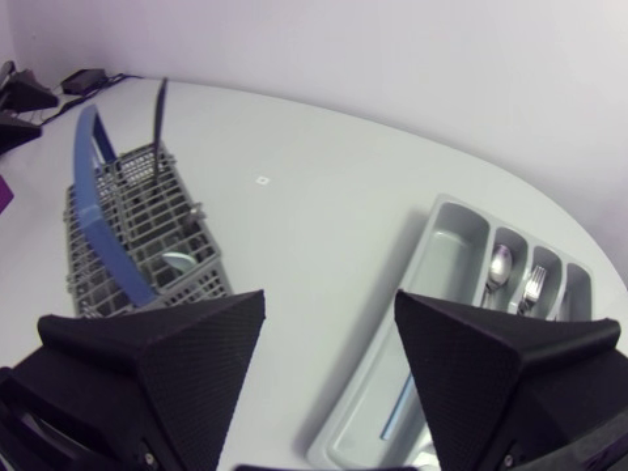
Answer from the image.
| the metal fork at (534, 284) depth (from camera) | 32.9 cm |
| depth at the metal spoon at (500, 267) | 34.4 cm |
| depth separation the spot at pixel (343, 229) to the spot at pixel (575, 216) | 10.4 cm |
| the spot at pixel (136, 113) depth from viewpoint | 61.6 cm |
| deeper of the spot at pixel (346, 110) and the spot at pixel (232, 181) | The spot at pixel (346, 110) |
| distance camera to the spot at pixel (370, 234) | 40.3 cm |
| depth to the spot at pixel (300, 224) | 41.1 cm |
